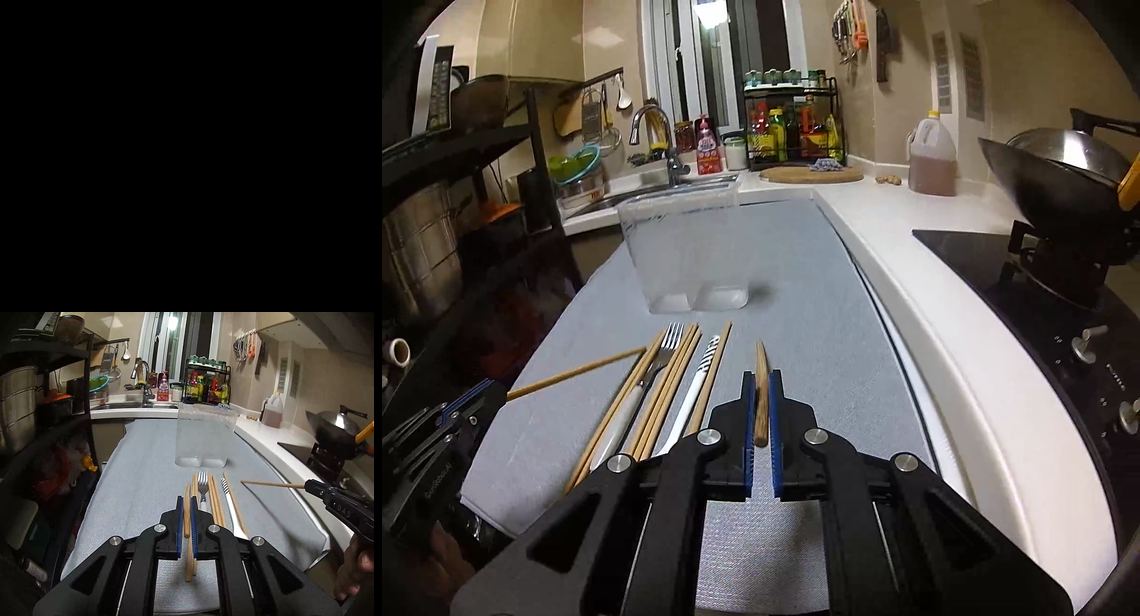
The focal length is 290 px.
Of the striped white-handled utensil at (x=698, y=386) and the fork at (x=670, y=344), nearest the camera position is the striped white-handled utensil.
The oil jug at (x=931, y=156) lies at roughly 606 millimeters from the camera.
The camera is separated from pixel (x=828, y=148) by 1035 millimeters.
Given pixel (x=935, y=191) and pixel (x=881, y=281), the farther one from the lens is pixel (x=935, y=191).
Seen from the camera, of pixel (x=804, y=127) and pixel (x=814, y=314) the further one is pixel (x=804, y=127).
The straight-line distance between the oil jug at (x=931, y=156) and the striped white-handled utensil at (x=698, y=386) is 790 millimeters.
